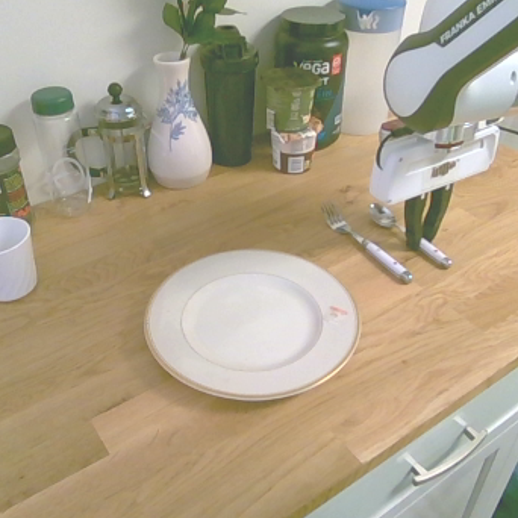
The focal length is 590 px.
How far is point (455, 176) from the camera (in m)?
0.790
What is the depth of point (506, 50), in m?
0.494
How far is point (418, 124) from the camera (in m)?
0.600
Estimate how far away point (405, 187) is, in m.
0.750
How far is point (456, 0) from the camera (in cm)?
63.9
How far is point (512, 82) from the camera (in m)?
0.587
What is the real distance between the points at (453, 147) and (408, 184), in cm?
7.0
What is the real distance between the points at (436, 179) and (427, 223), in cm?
9.3
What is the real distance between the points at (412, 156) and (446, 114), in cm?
14.8
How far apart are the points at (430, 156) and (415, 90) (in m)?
0.192
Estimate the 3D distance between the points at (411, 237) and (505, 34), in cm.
38.5
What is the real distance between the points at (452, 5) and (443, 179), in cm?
22.4
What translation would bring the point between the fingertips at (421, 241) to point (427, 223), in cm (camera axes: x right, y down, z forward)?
0.8, -2.6, -0.3
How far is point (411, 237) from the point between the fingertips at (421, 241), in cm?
3.0
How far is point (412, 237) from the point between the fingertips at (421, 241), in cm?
3.2
